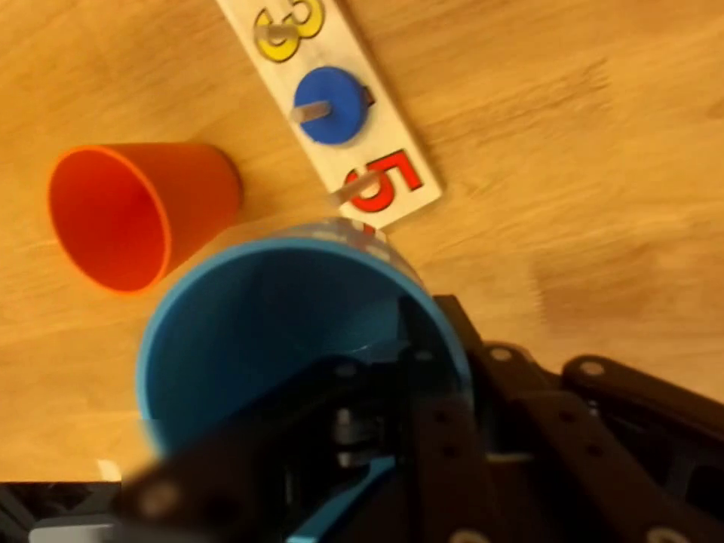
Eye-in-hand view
Query: So how far away from us is pixel (247,31) in this picture?
Result: roughly 28.2 cm
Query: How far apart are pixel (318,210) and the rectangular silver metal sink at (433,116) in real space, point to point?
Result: no rectangular silver metal sink in view
